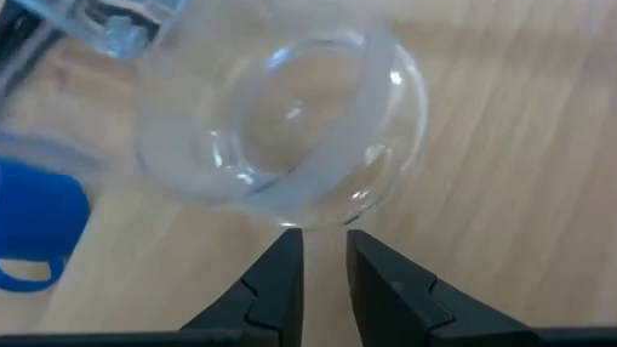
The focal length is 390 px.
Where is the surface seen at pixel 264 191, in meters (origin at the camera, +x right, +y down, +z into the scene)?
(-0.015, 0.006, 0.132)

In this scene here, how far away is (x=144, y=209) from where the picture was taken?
0.15 m

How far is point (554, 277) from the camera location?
0.322 ft

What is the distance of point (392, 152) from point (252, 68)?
0.06m

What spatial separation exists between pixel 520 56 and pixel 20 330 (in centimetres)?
44.2

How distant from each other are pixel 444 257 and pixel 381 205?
23 mm

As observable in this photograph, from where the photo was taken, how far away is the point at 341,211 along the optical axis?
123 mm

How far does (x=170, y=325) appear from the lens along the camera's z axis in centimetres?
13.4

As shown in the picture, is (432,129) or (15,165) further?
(15,165)

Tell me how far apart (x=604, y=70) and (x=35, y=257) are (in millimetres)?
387

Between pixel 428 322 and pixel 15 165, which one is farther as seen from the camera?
pixel 15 165

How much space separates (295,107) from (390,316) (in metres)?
0.08

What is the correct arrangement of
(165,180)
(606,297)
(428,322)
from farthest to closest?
(165,180), (606,297), (428,322)

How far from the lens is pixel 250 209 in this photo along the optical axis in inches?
5.30

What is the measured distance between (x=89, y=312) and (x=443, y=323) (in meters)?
0.14

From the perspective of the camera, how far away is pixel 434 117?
0.12 meters

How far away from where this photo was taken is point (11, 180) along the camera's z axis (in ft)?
0.94

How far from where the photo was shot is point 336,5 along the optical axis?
0.479 ft

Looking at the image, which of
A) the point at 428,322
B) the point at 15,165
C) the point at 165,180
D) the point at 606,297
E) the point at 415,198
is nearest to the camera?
the point at 428,322

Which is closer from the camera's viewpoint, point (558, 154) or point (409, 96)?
point (558, 154)

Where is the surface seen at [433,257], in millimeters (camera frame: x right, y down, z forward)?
(34, 23, 110)

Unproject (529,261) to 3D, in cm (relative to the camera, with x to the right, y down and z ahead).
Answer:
(5.6, 2.2, 10.1)

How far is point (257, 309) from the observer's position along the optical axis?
0.06 metres
